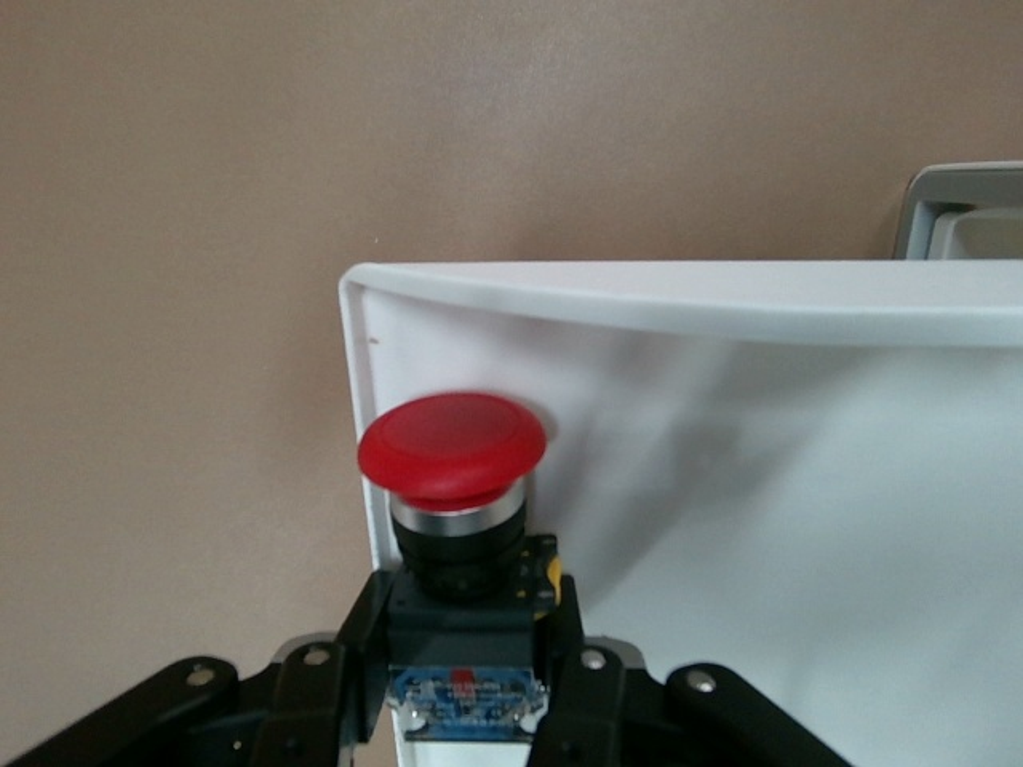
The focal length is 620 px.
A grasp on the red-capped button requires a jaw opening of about 3.9 centimeters.
